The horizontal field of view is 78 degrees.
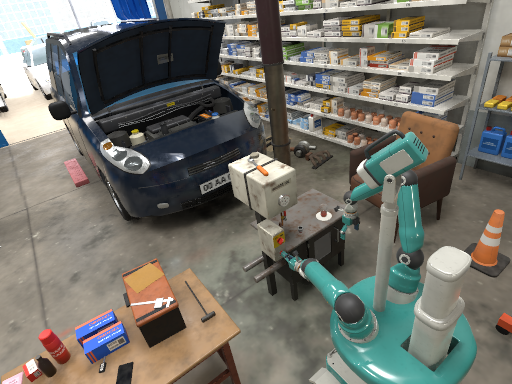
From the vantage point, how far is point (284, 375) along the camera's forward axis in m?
1.889

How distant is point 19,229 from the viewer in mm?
3676

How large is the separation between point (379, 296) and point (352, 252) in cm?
138.3

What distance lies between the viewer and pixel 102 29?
3.802 m

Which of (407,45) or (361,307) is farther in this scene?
(407,45)

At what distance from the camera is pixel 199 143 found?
115.37 inches

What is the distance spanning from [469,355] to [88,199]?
13.619 ft

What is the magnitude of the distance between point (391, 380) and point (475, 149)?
2.949 m

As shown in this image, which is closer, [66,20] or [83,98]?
[83,98]

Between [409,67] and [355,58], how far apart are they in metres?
0.772

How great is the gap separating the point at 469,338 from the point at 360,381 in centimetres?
61.9

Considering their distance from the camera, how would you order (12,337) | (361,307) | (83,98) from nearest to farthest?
1. (361,307)
2. (12,337)
3. (83,98)

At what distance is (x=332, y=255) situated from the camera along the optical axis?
7.770 ft

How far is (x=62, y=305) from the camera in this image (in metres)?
2.595

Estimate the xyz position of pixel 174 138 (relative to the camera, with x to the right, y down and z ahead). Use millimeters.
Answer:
(-751, -493, 2926)

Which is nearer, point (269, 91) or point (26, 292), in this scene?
point (269, 91)

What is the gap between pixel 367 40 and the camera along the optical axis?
3.346 meters

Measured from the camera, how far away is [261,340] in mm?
2099

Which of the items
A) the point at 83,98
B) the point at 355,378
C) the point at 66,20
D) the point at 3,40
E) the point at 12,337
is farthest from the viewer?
the point at 66,20

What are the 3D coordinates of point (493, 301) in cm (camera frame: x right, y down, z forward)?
(158.0, 72.8, 211.3)

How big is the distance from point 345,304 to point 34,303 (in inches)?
105.88

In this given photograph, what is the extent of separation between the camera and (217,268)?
2.715 metres

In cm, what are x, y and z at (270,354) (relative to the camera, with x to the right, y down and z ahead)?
(9.2, 102.8, 201.0)
